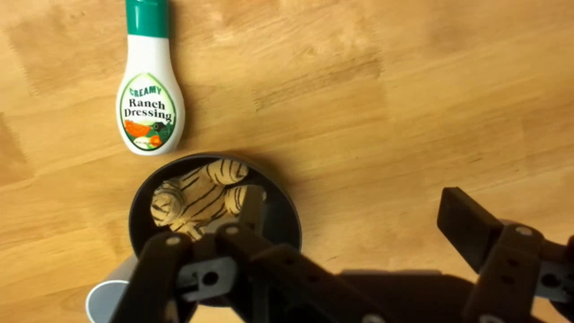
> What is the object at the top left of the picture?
A ranch dressing bottle
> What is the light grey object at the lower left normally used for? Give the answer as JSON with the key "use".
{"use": "holding drinks"}
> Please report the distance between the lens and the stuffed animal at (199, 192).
32.8 cm.
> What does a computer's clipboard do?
It temporarily holds content you copy or cut so you can paste it elsewhere.
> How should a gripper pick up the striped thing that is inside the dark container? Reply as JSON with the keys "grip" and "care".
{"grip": "close gently on the soft body", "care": "avoid pushing down on or tipping the container around it"}
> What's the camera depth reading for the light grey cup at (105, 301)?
35.5 cm.
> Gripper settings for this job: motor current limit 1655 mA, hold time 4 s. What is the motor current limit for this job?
1655 mA
